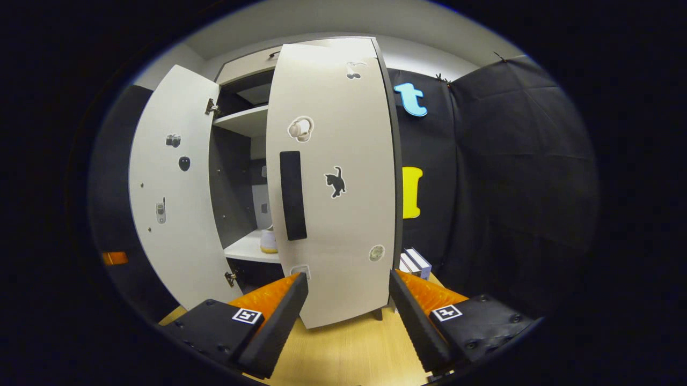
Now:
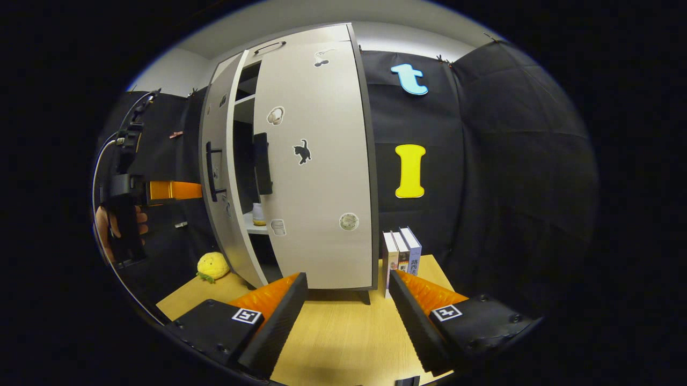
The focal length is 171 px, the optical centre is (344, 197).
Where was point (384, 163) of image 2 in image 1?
hidden
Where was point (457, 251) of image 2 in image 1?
[449, 265]
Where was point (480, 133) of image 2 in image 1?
[475, 155]
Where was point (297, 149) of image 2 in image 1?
[330, 178]
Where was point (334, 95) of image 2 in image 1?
[365, 119]
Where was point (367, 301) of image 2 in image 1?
[379, 317]
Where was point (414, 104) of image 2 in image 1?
[413, 126]
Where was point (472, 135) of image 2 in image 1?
[466, 157]
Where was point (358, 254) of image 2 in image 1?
[379, 280]
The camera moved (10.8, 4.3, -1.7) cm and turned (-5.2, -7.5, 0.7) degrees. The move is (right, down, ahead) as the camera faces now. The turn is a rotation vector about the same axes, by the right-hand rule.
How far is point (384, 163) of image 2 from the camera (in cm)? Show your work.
In image 1: hidden, so can't triangulate
Depth by eye: about 82.3 cm
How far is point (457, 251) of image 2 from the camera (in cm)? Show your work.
In image 1: (449, 265)
Lens distortion: too large to triangulate
Depth by eye: about 86.9 cm
